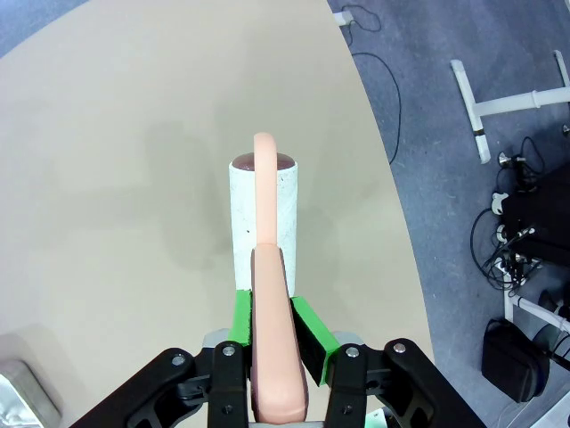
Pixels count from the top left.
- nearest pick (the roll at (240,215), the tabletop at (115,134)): the roll
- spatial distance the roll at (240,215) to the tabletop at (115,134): 191 millimetres
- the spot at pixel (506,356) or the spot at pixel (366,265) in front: the spot at pixel (366,265)
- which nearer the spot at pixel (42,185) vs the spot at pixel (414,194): the spot at pixel (42,185)
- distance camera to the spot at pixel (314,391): 352 millimetres
